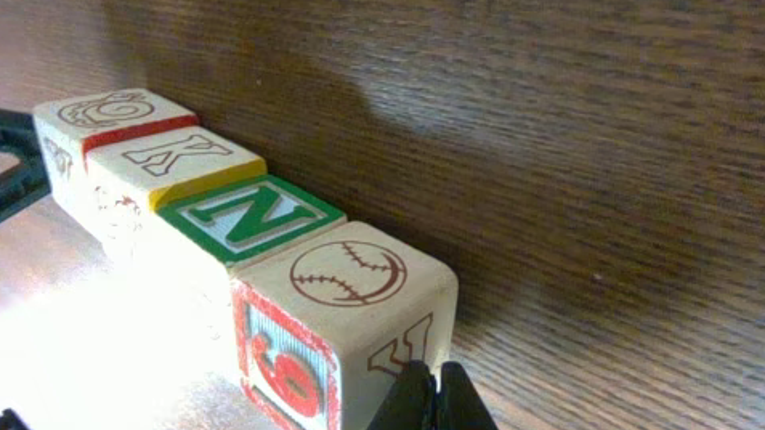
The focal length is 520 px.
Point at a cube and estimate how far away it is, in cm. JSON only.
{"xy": [344, 307], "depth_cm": 8.6}
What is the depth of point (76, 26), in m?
0.175
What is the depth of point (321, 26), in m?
0.107
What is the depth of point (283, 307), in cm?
8.5
